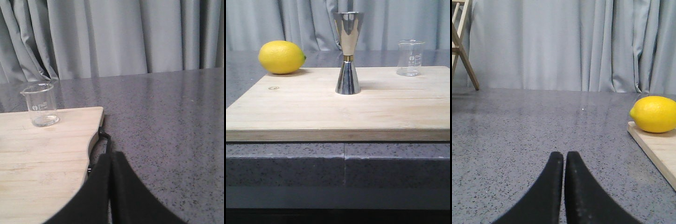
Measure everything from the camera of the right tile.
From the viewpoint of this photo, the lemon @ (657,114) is 37.7 cm away.
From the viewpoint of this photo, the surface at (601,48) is 72.7 cm away.
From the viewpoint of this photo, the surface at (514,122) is 47.8 cm away.
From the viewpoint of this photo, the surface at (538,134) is 42.6 cm away.
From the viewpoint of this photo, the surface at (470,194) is 26.1 cm away.
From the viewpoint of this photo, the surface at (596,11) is 68.7 cm away.
